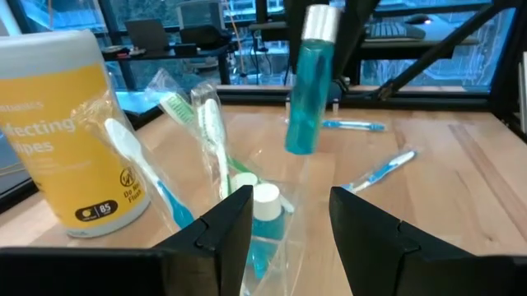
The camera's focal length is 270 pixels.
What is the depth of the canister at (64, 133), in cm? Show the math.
Actual size ≈ 21.3 cm
Edges: (32, 36), (99, 235)
Size in pixels = sqrt((99 - 32)^2 + (235 - 36)^2) = 210 px
Depth = focal length * actual size / size in pixels = 270 * 21.3 / 210 = 27.4 cm
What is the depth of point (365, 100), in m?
0.581
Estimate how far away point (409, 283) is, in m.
0.057
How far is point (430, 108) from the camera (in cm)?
54.9
